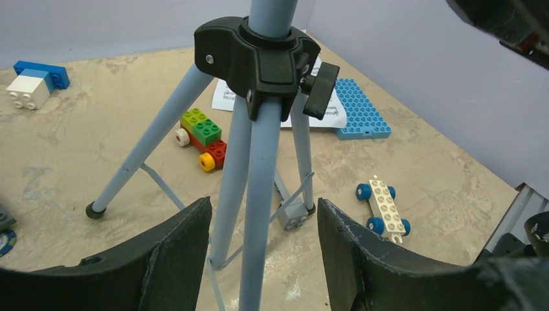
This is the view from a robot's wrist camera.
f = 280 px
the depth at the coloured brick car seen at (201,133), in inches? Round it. Somewhere near 16 in.
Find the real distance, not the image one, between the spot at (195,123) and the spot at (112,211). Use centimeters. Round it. Looks like 17 cm.
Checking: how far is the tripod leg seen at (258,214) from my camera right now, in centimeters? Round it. Maybe 14 cm.
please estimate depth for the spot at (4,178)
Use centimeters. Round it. Looks like 34 cm.
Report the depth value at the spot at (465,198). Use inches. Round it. Maybe 21 in.
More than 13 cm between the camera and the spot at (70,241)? Yes.
